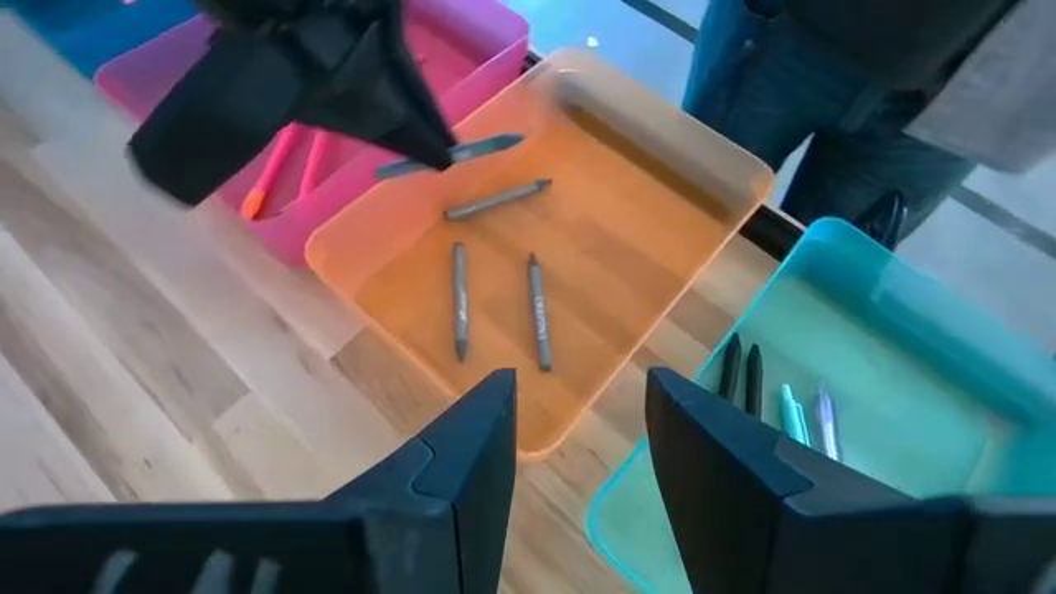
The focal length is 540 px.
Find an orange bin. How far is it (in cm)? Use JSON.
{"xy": [650, 198], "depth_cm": 42.4}
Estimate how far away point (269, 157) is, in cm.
41.6
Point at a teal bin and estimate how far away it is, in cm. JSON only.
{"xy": [941, 381], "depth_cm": 36.8}
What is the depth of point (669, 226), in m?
0.413
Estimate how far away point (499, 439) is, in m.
0.080
